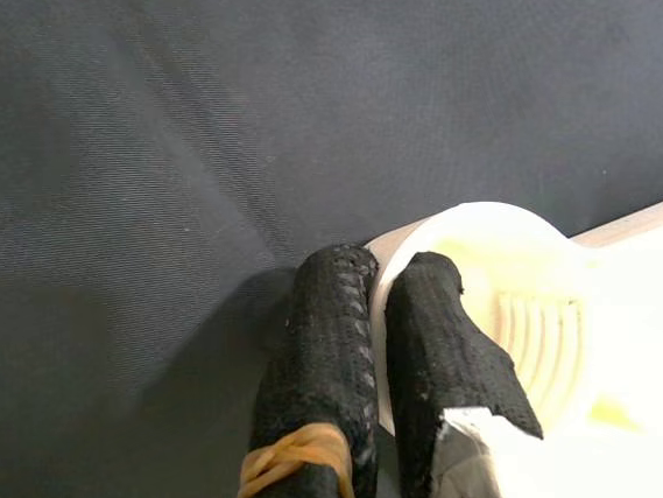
Where along the depth axis is the point at (408, 75), counting from the camera?
Answer: 14.5 centimetres.
Along the viewing direction, how far away is the point at (393, 34)?
Answer: 14.4 centimetres.
Does the camera see the point at (592, 137) from a shorter distance than the point at (13, 207)? Write 1 for yes and 0 for no.
Answer: 0
Which is at less depth: the point at (326, 32) or the point at (146, 313)?
Answer: The point at (146, 313).
the depth at the point at (235, 232)?
Answer: 12.2 centimetres.
what is distance between the point at (592, 137) and the point at (393, 34)
Answer: 8.4 centimetres.
How far off is the point at (146, 313) from the point at (408, 75)?
Answer: 10.3 centimetres.
